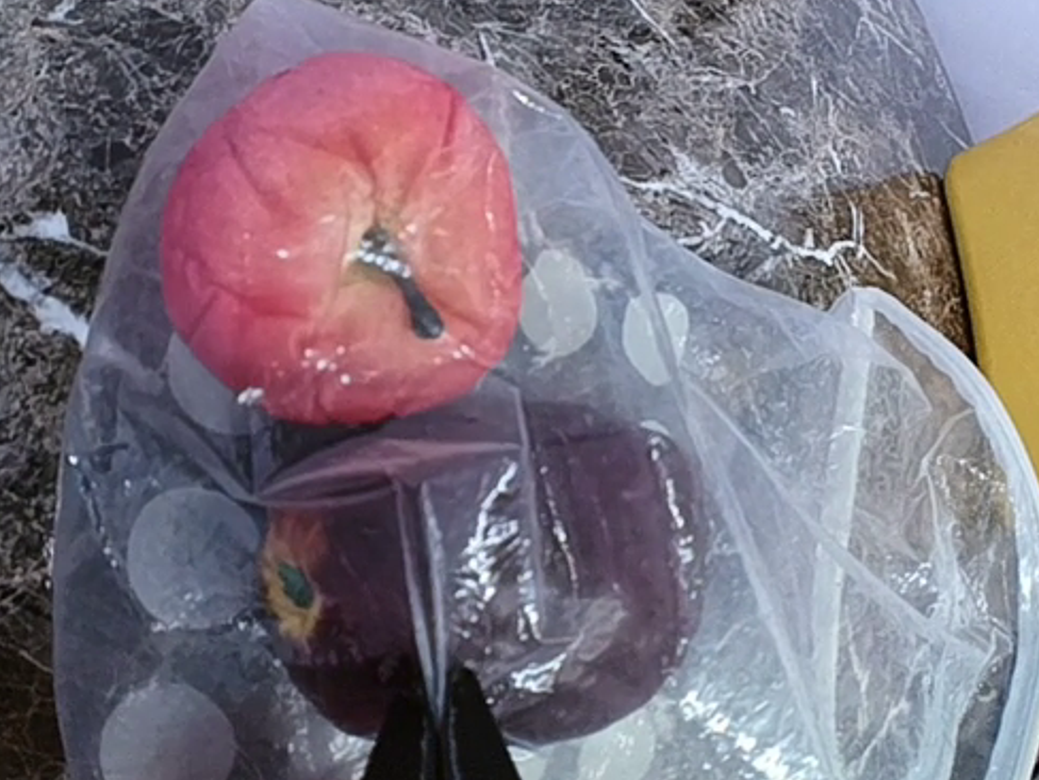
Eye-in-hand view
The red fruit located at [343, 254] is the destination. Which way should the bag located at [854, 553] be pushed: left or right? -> Left
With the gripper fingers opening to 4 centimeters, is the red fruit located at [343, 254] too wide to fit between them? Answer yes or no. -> Yes
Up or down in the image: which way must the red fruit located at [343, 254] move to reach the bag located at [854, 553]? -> Down
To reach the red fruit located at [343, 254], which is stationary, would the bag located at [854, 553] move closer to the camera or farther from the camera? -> Closer
